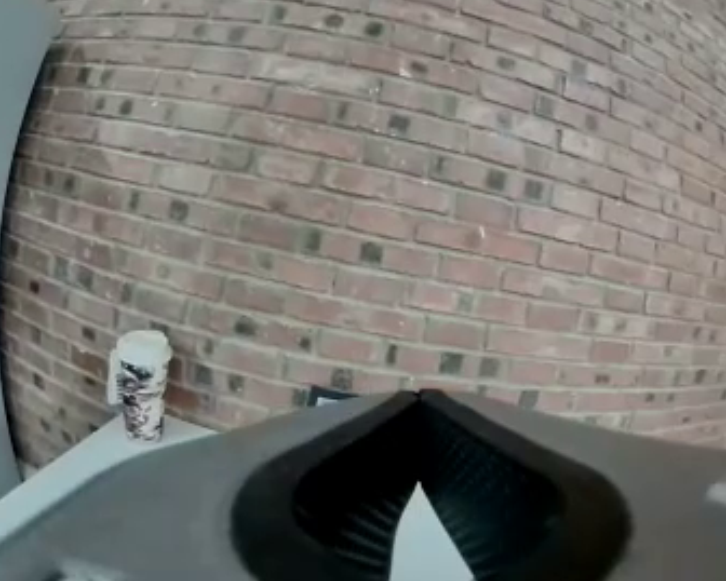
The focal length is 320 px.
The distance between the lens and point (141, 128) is 53 cm.
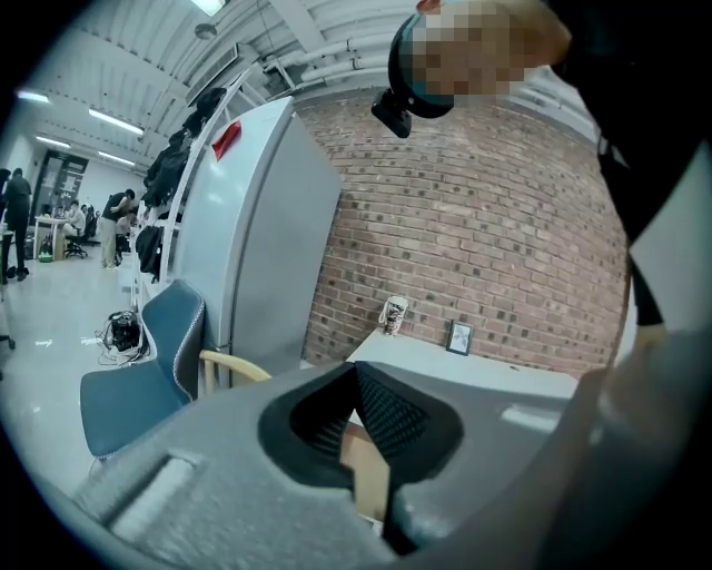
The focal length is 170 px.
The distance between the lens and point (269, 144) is 38 cm.
